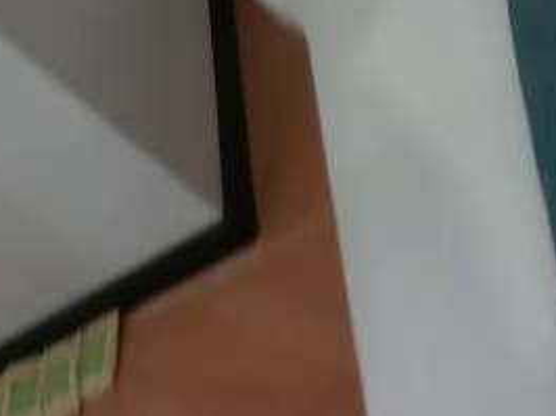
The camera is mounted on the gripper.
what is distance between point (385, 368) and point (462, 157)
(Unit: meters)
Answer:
Roughly 0.08 metres.
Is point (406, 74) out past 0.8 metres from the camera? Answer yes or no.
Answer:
No.
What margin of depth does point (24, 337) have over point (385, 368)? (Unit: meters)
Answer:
Roughly 1.36 metres.
